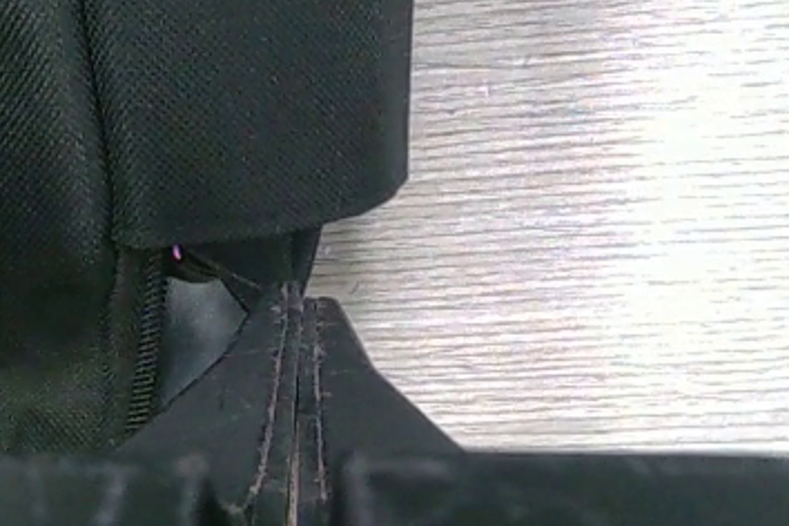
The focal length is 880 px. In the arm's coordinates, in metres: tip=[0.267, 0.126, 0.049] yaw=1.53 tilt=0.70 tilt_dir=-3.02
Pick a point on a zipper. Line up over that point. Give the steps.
Zipper: at (157, 268)
Where the gripper would land: (325, 258)
Error right in the picture: about -0.024 m
Error up in the picture: about 0.008 m
Picture right, in the arm's axes = (cos(yaw), sin(yaw)) = (cos(1.53), sin(1.53)) = (0.041, 0.999)
Picture up, in the arm's axes = (-sin(yaw), cos(yaw)) = (-0.999, 0.041)
Move = error right * picture right + error up * picture up = -0.024 * (0.041, 0.999) + 0.008 * (-0.999, 0.041) = (-0.009, -0.024) m
Target = tip + move = (0.267, 0.126) + (-0.009, -0.024) = (0.258, 0.102) m
Distance to move = sqrt((-0.009)^2 + (-0.024)^2) = 0.026 m
Lined up already (within 0.02 m)? 0.026 >= 0.02, so no
